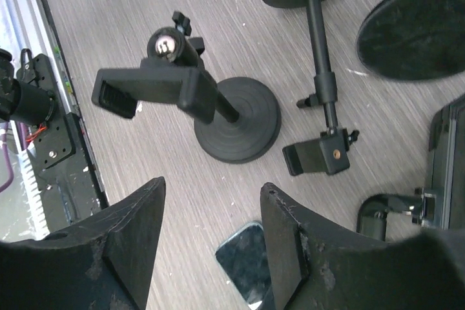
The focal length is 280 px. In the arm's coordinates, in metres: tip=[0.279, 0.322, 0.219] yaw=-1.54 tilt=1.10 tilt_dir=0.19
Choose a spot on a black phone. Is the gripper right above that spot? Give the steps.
Black phone: pixel (240, 254)
Where the gripper would land: (264, 200)
Error right in the picture ≈ -0.029 m
Error up in the picture ≈ -0.064 m
Picture right, in the arm's axes = (cos(yaw), sin(yaw)) = (cos(-1.54), sin(-1.54)) = (0.031, -1.000)
Picture up, in the arm's axes = (-sin(yaw), cos(yaw)) = (1.000, 0.031)
Move = error right * picture right + error up * picture up = -0.029 * (0.031, -1.000) + (-0.064) * (1.000, 0.031) = (-0.065, 0.027) m
New position = tip + move = (0.279, 0.322) + (-0.065, 0.027) = (0.214, 0.349) m
Distance to move = sqrt((-0.065)^2 + 0.027^2) = 0.070 m
Lined up (within 0.02 m)? 0.070 >= 0.02, so no
